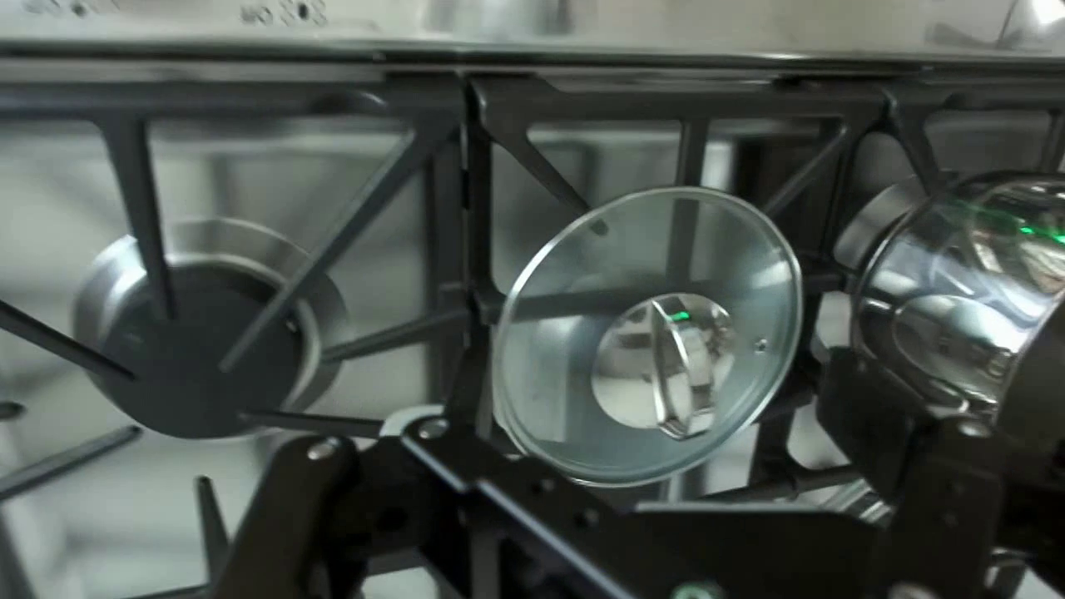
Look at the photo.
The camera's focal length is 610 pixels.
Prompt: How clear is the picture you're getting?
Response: It's fairly well lit but a little soft and blurry, with bright reflections on the metal.

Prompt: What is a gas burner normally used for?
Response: Heating and cooking food.

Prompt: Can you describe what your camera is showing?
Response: I'm looking down at a gas stove with black grates, with a round glass lid resting in the middle, a shiny metal pot on the right and my dark gripper along the bottom.

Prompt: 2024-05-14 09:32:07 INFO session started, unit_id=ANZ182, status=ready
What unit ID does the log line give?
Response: ANZ182

Prompt: Hey, how wide's the lid at 616,367 (inches)? Reply in plain English.
Response: Side to side, the width of the lid at 616,367 is about 6.9 in.

